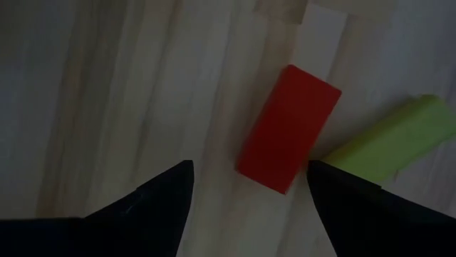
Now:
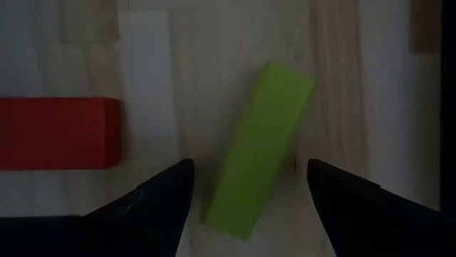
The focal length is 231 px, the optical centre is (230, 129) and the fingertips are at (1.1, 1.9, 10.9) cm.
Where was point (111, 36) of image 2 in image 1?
[295, 19]
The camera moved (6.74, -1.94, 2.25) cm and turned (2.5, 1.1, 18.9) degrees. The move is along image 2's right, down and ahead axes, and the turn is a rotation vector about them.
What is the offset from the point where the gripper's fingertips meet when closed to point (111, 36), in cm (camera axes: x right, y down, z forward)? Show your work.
Match in image 1: (295, 19)
Lens distortion: small
Corrected for the turn = (295, 19) rotated by (-2.5, -1.1, -18.9) degrees = (253, 17)
Parallax in x = 253 - 111 = 142 px
Pixels from centre = 253 - 230 = 23 px
Depth = (focal length * move right - pixels from centre * move ahead) / parallax = (231 * 6.74 - 23 * 2.25) / 142 = (1556.94 - 51.75) / 142 = 1505.19 / 142 = 10.6 cm
Right of the camera = (x - centre x) * depth / focal length = (111 - 230) * 10.6 / 231 = -5.5 cm
Down from the camera = (y - centre y) * depth / focal length = (36 - 129) * 10.6 / 231 = -4.3 cm
From the fingertips = (right, down, depth) - fingertips = (-5.5, -4.3, 10.6) - (1.1, 1.9, 10.9) = (-6.6, -6.2, -0.3) cm
Between the fingers? no
